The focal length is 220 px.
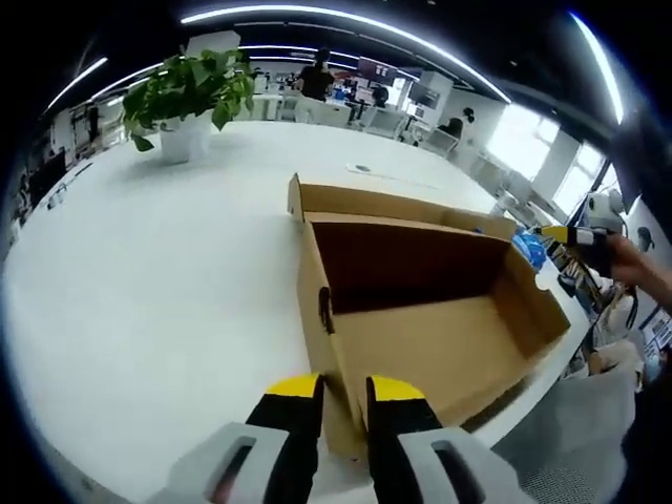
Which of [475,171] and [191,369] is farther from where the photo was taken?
[475,171]

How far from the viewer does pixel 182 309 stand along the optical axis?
17.3 cm

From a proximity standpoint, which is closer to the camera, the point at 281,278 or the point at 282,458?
the point at 282,458

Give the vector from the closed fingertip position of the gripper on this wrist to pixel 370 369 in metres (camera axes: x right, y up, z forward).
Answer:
(0.022, -0.027, 0.041)

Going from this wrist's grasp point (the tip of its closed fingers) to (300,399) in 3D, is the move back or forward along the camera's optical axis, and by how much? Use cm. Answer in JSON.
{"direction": "back", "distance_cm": 4.3}

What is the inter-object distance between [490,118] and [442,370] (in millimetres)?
5384

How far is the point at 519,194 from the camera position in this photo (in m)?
2.18

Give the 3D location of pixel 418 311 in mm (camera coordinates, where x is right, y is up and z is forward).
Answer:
(75, -39, 219)

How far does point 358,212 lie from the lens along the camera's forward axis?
31.0cm

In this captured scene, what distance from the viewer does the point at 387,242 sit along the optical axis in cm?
18.2

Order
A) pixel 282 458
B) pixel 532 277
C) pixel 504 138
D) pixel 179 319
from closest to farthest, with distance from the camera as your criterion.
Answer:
pixel 282 458, pixel 179 319, pixel 532 277, pixel 504 138

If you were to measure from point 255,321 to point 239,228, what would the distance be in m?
0.14

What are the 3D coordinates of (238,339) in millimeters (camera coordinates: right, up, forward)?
(-94, -59, 173)

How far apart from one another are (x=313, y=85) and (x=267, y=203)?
2621 mm

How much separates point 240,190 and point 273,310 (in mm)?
248

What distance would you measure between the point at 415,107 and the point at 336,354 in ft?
12.88

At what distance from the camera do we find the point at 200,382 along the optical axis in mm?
136

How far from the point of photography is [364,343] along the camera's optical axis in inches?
7.17

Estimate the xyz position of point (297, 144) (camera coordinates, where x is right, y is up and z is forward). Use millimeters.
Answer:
(-144, 385, 569)

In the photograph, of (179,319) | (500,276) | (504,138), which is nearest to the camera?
(179,319)

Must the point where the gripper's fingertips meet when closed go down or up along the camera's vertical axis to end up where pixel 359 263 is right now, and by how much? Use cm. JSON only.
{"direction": "up", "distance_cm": 5.9}

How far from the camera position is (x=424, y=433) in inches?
2.26

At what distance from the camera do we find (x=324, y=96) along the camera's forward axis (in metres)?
2.02

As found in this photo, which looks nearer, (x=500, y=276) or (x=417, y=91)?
(x=500, y=276)

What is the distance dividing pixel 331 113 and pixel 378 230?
293.8 cm

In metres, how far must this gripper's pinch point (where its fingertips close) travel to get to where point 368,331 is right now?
0.07

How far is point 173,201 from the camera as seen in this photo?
0.916ft
